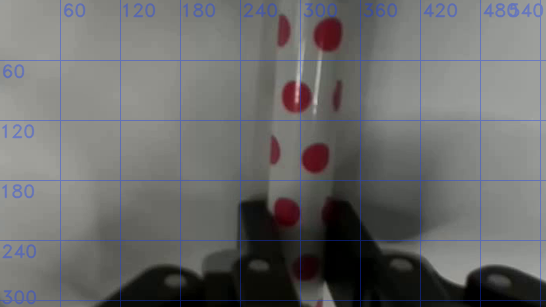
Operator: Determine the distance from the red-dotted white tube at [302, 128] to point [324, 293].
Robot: around 61 mm
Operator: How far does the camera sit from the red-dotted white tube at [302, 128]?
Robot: around 156 mm
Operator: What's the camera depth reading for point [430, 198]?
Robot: around 185 mm
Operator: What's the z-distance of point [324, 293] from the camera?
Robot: around 188 mm
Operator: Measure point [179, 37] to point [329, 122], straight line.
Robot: around 47 mm
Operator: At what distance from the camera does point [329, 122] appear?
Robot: around 158 mm
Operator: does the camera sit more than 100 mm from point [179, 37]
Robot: yes
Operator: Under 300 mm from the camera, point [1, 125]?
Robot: yes
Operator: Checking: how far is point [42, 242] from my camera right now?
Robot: around 175 mm
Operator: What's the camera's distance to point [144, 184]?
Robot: around 173 mm
